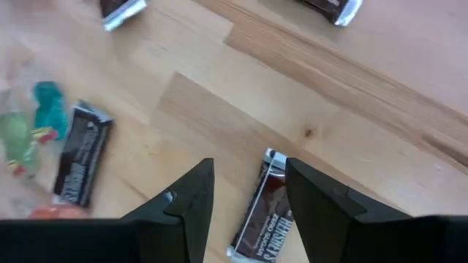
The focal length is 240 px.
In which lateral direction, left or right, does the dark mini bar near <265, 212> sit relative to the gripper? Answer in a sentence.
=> Aligning the TCP with the dark mini bar near <265, 212> requires a shift to the right.
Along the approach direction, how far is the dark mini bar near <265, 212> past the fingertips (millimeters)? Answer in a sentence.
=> Projected onto the approach axis, the distance from the fingertips to the dark mini bar near <265, 212> comes to 25 mm.
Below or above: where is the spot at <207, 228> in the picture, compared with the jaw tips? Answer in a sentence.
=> The spot at <207, 228> appears below the jaw tips in the picture.
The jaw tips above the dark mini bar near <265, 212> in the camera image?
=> Yes.
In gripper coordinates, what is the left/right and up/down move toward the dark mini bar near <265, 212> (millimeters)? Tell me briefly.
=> Move 10 mm right and 46 mm down.
